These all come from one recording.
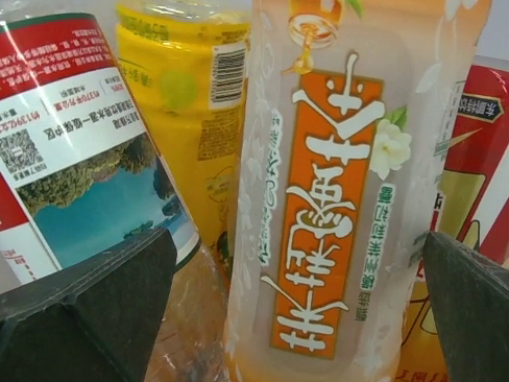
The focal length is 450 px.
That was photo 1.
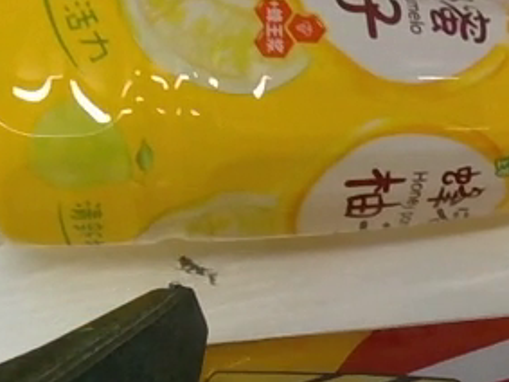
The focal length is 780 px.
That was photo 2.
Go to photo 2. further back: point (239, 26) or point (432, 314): Point (432, 314).
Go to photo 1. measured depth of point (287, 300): 134 mm.
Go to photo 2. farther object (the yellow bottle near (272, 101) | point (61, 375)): The yellow bottle near (272, 101).
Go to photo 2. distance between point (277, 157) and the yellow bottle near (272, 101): 12 mm.
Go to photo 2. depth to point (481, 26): 181 mm.
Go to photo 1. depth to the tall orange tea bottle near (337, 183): 117 mm.
